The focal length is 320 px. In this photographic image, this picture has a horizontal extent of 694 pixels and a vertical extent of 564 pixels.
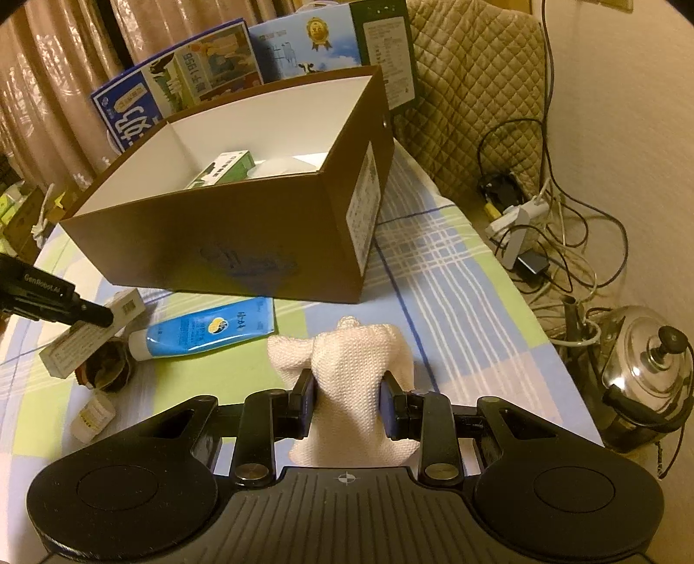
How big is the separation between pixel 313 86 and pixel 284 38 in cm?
19.1

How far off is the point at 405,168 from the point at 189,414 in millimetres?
356

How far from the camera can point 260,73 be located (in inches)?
17.67

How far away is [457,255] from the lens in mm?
264

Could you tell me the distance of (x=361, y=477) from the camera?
0.056 m

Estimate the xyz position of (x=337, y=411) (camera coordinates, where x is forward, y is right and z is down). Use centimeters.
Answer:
(12.9, -0.4, 4.6)

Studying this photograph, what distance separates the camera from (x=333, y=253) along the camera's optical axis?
212mm

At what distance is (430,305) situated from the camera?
240 millimetres

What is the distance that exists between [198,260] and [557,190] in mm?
788

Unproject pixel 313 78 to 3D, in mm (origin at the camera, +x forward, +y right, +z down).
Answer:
(321, -40, -264)

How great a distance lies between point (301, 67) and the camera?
1.398ft

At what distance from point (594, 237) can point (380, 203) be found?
1.974ft

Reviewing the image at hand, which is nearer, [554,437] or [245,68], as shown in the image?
[554,437]

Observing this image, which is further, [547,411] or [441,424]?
[547,411]

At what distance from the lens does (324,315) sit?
10.05 inches

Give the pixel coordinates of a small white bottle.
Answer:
(93,414)

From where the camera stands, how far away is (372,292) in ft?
0.849

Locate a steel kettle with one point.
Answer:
(651, 369)

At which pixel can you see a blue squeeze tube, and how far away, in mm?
(203,332), 259 mm

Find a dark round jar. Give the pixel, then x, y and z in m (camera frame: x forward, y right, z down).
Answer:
[106, 362], at (0.234, -0.220, 0.057)

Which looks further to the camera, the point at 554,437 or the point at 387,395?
the point at 387,395
